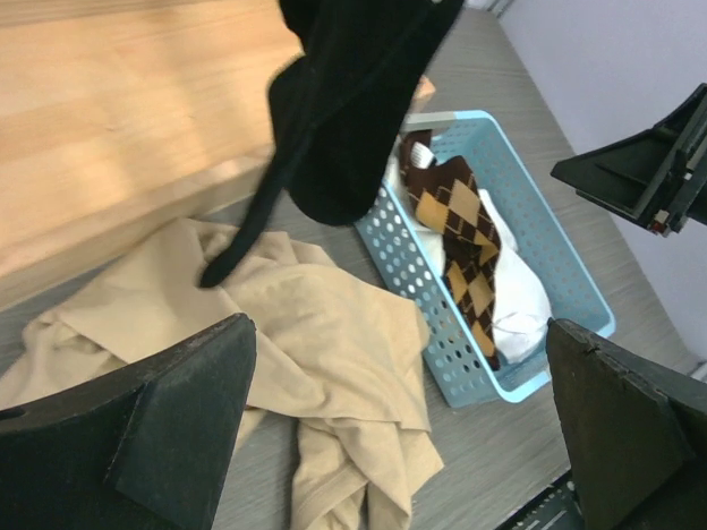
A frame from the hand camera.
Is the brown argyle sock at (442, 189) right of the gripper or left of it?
Right.
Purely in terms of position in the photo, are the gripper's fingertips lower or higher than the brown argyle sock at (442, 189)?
Lower.
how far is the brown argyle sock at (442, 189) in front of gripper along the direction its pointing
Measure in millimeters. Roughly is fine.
310 mm.
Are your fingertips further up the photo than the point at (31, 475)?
Yes.
